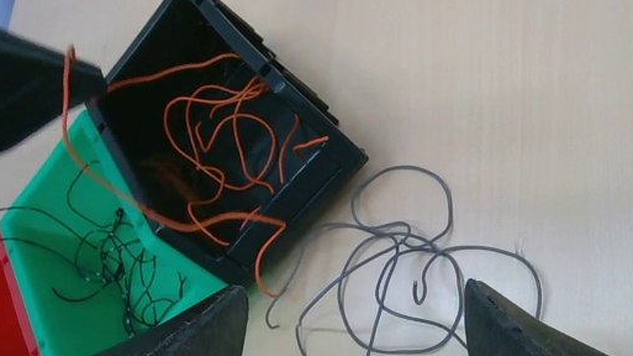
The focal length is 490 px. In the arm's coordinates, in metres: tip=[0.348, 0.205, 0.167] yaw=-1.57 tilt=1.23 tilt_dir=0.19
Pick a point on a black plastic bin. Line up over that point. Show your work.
Black plastic bin: at (194, 27)
Going straight down, the gripper lands at: (484, 334)
Error right in the image ≈ -0.174 m
Error up in the image ≈ 0.221 m
Image right, in the arm's axes = (cos(yaw), sin(yaw)) = (cos(-1.57), sin(-1.57)) = (0.001, -1.000)
Image up, in the arm's axes = (-sin(yaw), cos(yaw)) = (1.000, 0.001)
Move = error right × image right + error up × image up = -0.174 × (0.001, -1.000) + 0.221 × (1.000, 0.001) = (0.221, 0.174) m
Target = tip + move = (0.348, 0.205) + (0.221, 0.174) = (0.569, 0.379) m
Length of the move = √(0.221² + 0.174²) = 0.281 m
Already lined up (within 0.02 m)? 0.281 ≥ 0.02, so no
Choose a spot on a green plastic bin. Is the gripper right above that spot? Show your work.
Green plastic bin: at (77, 318)
Going straight down, the gripper lands at: (484, 334)
Error right in the image ≈ -0.281 m
Error up in the image ≈ 0.021 m
Image right, in the arm's axes = (cos(yaw), sin(yaw)) = (cos(-1.57), sin(-1.57)) = (0.001, -1.000)
Image up, in the arm's axes = (-sin(yaw), cos(yaw)) = (1.000, 0.001)
Move = error right × image right + error up × image up = -0.281 × (0.001, -1.000) + 0.021 × (1.000, 0.001) = (0.021, 0.281) m
Target = tip + move = (0.348, 0.205) + (0.021, 0.281) = (0.369, 0.486) m
Length of the move = √(0.021² + 0.281²) = 0.282 m
Lined up (within 0.02 m)? 0.282 ≥ 0.02, so no
